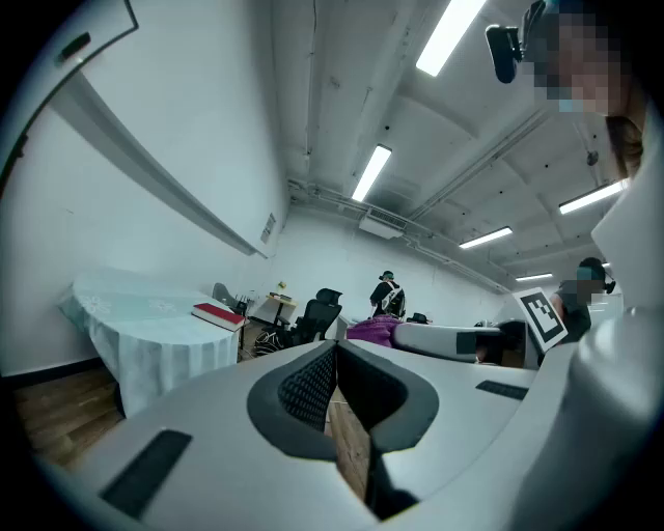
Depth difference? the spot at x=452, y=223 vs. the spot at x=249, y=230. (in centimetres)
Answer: About 113 cm
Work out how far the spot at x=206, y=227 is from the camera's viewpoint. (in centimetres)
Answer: About 140 cm
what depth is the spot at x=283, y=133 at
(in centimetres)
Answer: About 183 cm
